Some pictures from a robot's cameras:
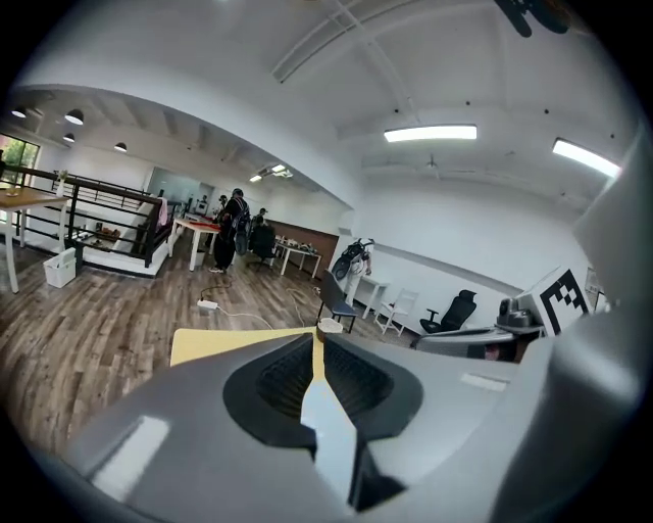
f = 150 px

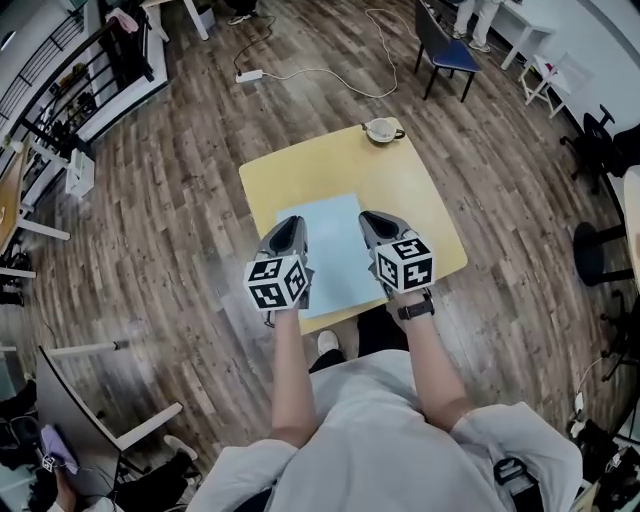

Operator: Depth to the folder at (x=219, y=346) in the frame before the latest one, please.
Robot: 0.35 m.
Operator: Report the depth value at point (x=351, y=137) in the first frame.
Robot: 2.59 m.
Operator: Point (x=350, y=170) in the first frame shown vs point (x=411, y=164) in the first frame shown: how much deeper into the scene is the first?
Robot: 0.63 m.
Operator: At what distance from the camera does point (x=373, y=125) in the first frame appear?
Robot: 2.29 m.
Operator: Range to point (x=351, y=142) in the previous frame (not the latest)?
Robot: 2.79 m.
